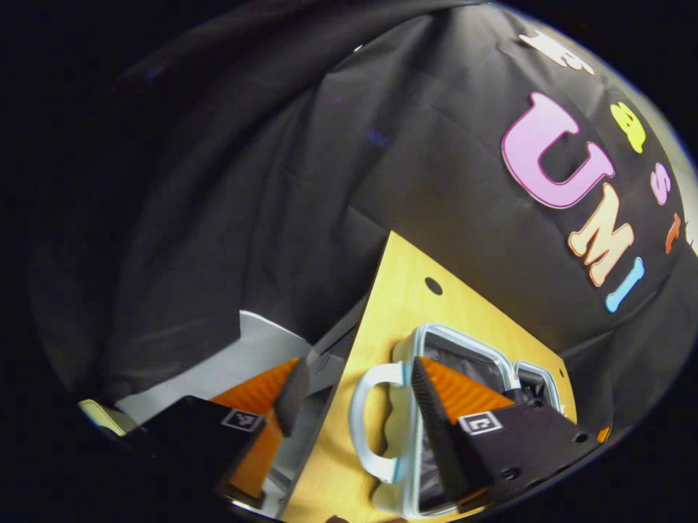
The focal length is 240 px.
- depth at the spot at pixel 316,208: 58.7 centimeters
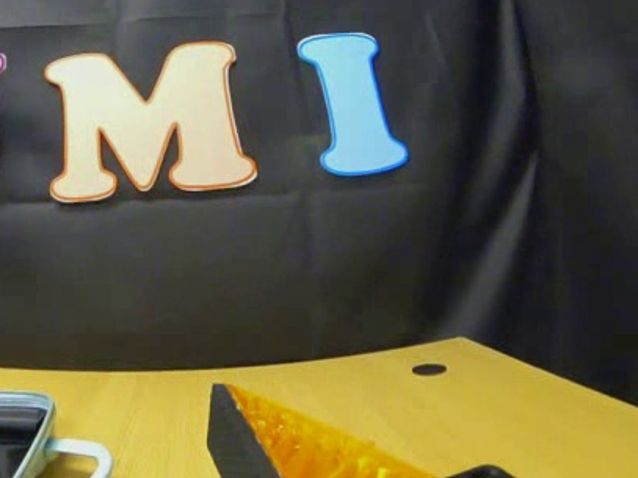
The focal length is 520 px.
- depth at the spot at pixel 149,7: 85.8 centimeters
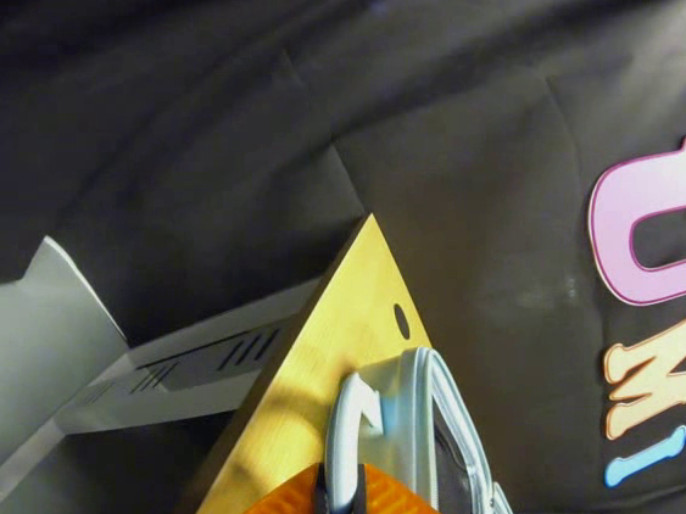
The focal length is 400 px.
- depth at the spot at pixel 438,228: 63.1 centimeters
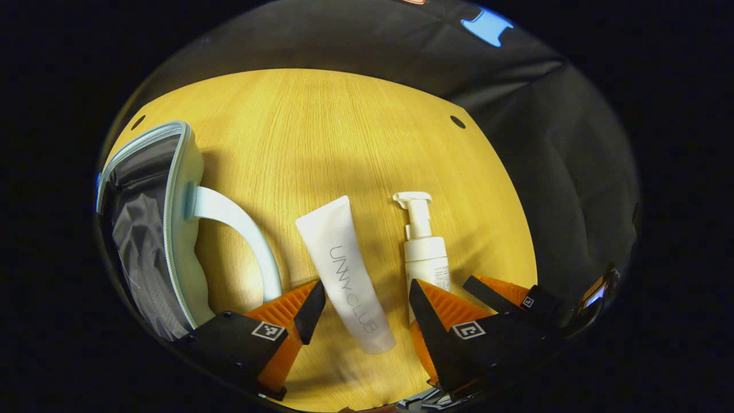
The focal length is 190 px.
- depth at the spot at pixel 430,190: 27.0 centimeters
